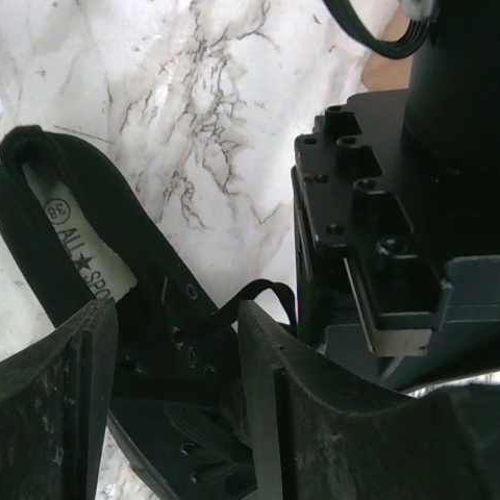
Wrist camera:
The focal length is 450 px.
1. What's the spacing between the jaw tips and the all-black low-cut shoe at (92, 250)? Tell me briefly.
From the end effector fingertips to the all-black low-cut shoe at (92, 250) it is 102 mm.
